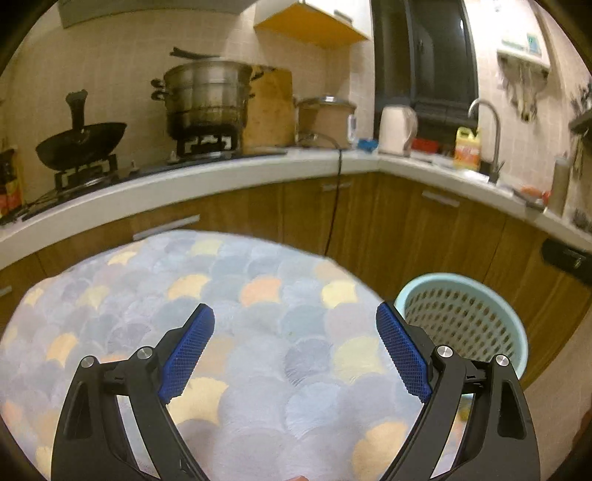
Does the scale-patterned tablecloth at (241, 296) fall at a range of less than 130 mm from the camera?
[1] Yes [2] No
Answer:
[2] No
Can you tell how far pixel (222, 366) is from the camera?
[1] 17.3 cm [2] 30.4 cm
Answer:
[1] 17.3 cm
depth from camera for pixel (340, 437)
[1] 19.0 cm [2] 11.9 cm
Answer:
[2] 11.9 cm
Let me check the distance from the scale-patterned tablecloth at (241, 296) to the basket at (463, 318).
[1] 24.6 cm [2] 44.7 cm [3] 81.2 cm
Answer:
[2] 44.7 cm
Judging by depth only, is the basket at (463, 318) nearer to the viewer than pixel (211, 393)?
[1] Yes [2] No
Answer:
[2] No
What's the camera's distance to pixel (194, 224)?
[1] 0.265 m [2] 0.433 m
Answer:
[2] 0.433 m
